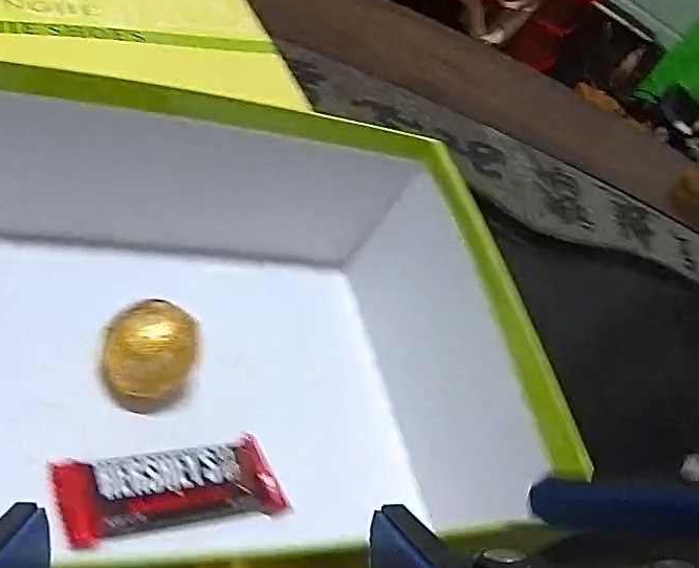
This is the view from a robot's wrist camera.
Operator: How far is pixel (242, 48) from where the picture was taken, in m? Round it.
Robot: roughly 0.44 metres
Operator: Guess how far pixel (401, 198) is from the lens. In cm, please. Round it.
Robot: roughly 38 centimetres
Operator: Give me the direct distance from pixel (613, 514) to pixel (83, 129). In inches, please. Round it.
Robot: roughly 9 inches
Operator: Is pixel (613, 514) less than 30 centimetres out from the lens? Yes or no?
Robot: yes
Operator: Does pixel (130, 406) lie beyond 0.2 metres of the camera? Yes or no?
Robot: yes
